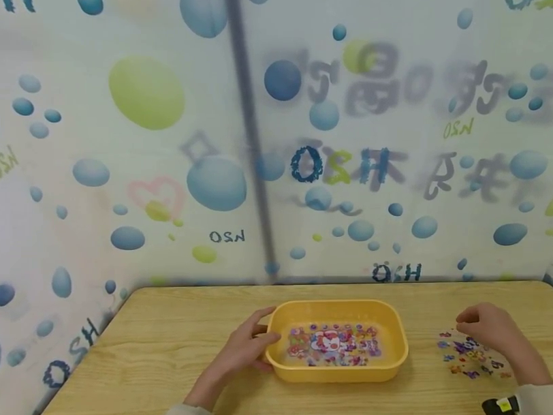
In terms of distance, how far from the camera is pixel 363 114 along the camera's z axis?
0.595 m

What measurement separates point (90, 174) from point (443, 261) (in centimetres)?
77.1

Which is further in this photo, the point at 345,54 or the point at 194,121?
the point at 194,121

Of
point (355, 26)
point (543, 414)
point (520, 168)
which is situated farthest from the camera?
point (520, 168)

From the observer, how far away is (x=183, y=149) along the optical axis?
0.647 meters

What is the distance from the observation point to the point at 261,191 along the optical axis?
0.676 metres

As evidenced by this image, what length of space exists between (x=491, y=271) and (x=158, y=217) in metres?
0.763

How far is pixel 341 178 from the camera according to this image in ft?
2.154

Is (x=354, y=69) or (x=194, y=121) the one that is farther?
(x=194, y=121)

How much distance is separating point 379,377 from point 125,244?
594 millimetres

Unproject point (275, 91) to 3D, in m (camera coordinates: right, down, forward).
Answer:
(0.000, -0.222, 0.569)

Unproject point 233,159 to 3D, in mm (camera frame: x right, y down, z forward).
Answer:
(-80, -103, 640)

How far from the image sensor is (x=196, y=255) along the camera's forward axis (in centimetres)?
76.1

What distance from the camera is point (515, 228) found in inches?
25.31

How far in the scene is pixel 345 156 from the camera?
2.092 ft

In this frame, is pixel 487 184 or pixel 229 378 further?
pixel 487 184

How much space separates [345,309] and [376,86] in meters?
0.483

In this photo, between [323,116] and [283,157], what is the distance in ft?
0.378

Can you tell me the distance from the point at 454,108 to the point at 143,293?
802 millimetres

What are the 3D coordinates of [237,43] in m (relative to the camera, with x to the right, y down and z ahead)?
(-0.060, -0.288, 0.535)

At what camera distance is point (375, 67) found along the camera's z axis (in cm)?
55.0

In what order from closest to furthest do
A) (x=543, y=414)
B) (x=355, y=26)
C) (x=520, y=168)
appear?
(x=543, y=414)
(x=355, y=26)
(x=520, y=168)

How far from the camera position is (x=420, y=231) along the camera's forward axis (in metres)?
0.688
